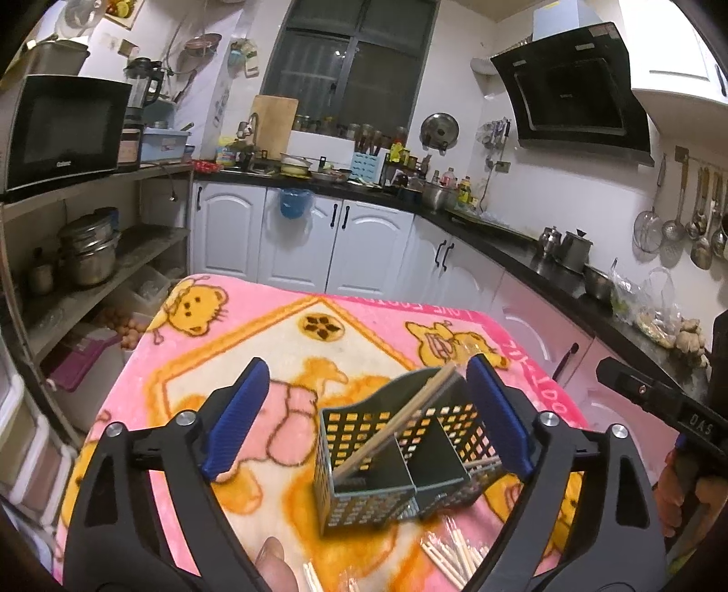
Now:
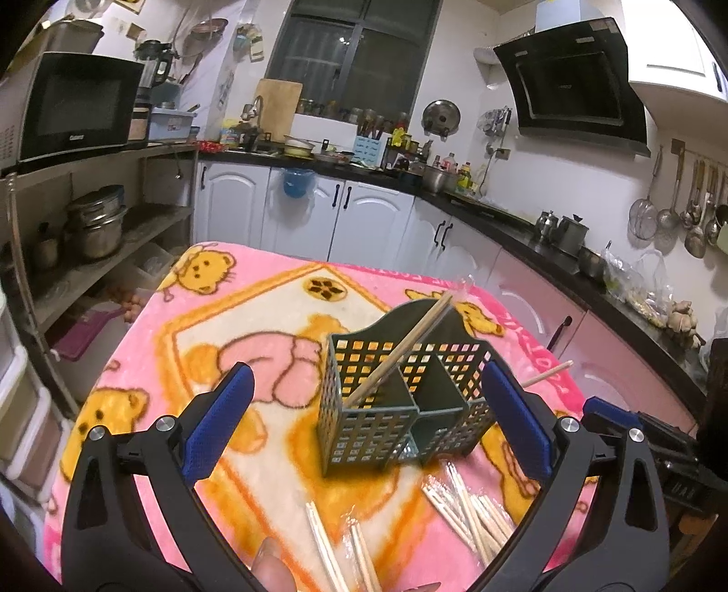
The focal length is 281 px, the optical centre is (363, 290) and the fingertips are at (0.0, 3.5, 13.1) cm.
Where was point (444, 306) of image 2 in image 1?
[447, 378]
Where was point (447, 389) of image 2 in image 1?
[448, 456]
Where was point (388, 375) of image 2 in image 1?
[383, 446]
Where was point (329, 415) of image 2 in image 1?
[325, 479]
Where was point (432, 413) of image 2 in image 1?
[431, 487]
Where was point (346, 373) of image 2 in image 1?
[340, 441]
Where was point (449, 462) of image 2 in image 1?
[449, 518]
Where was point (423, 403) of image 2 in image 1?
[421, 471]
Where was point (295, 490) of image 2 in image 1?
[292, 552]
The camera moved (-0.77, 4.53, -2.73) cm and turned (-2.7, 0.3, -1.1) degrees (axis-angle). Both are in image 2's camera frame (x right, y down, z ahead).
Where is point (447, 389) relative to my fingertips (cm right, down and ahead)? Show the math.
In image 1: (448, 456)
Lens distortion: too large to triangulate
Estimated depth ≈ 24.1 cm
Right of the camera ≈ 7.8 cm
Down from the camera ≈ 9.2 cm
Offset = (right, down, depth) - fingertips = (7.8, 9.2, 24.1) - (0.0, 3.5, 13.1) = (7.8, 5.7, 11.0) cm
Would closing now pinch that exact spot? no
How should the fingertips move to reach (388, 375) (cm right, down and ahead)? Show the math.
In image 1: (383, 446)
Lens distortion: too large to triangulate
Estimated depth ≈ 24.8 cm
Right of the camera ≈ 2.3 cm
Down from the camera ≈ 7.8 cm
Offset = (right, down, depth) - fingertips = (2.3, 7.8, 24.8) - (0.0, 3.5, 13.1) = (2.3, 4.3, 11.7) cm
Would closing now pinch that exact spot? no
